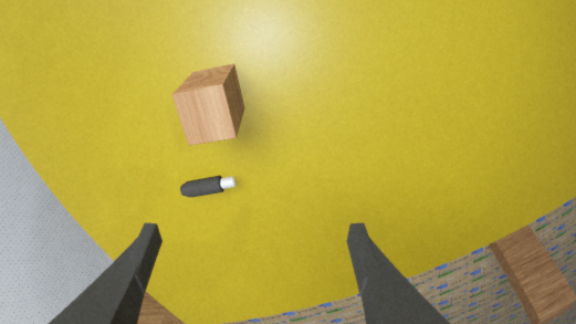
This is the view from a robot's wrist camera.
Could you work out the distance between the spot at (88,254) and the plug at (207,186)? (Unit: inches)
22.5in
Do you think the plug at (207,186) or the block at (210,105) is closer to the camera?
The block
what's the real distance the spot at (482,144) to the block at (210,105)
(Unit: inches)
10.3in
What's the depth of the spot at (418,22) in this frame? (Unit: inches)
8.4in
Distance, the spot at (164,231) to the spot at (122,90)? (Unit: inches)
6.6in
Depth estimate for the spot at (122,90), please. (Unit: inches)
9.4in
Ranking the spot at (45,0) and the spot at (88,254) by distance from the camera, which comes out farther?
The spot at (88,254)
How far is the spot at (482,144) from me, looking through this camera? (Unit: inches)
10.8in
